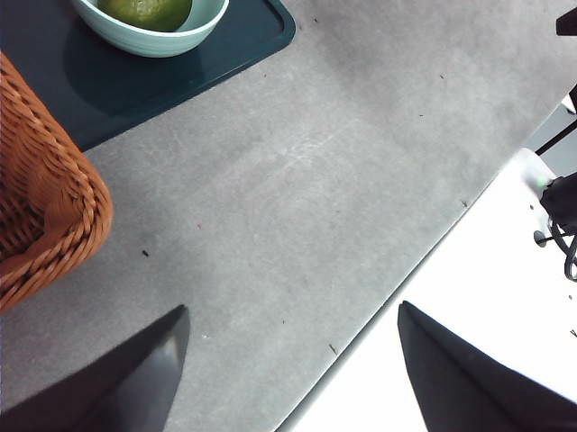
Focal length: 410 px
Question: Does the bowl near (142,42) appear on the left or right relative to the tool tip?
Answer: Left

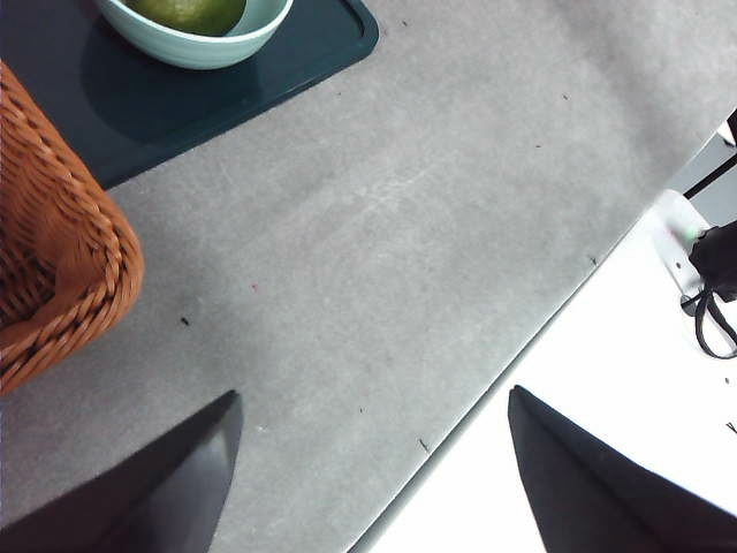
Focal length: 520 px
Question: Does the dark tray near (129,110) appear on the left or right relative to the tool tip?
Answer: Left

